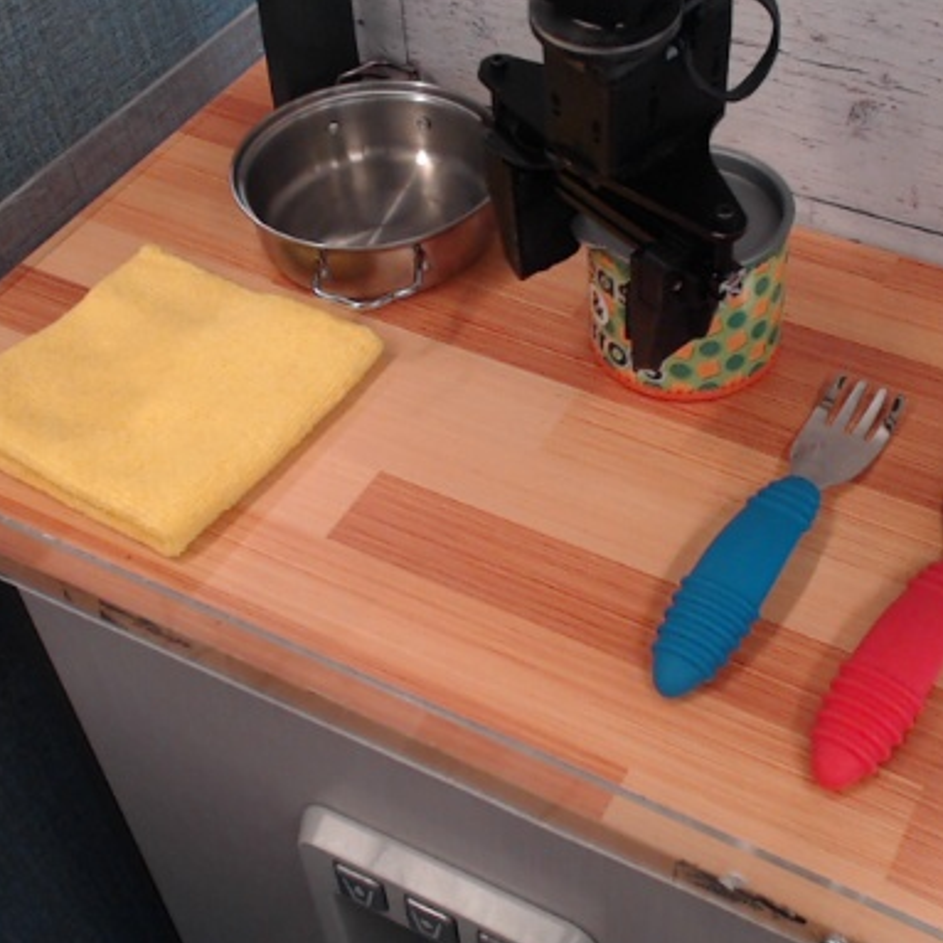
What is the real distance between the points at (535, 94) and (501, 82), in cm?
1.2
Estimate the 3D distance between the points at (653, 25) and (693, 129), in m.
0.049
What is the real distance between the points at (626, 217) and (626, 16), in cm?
6.9
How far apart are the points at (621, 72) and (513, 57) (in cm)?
7.0
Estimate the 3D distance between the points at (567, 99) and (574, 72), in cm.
1.1
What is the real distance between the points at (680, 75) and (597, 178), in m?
0.036
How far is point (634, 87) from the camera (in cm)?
39.1
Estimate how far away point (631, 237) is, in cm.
42.9
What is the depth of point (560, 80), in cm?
40.1
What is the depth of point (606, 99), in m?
0.389
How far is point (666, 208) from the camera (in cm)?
40.1
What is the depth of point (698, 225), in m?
0.397
